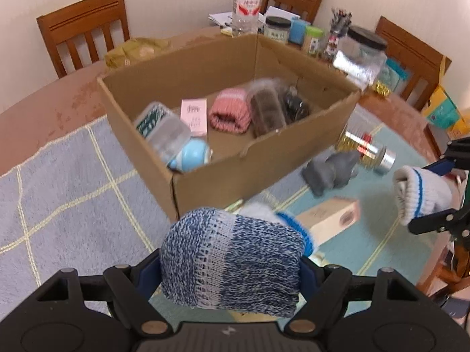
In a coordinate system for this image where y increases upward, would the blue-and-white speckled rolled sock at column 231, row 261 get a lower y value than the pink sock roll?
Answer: Yes
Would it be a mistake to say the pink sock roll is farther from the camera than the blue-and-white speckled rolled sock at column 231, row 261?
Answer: No
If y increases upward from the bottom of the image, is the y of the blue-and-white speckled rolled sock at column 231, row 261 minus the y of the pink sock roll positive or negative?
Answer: Negative
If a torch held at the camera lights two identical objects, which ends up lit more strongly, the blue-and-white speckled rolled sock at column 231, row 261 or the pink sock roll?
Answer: The blue-and-white speckled rolled sock
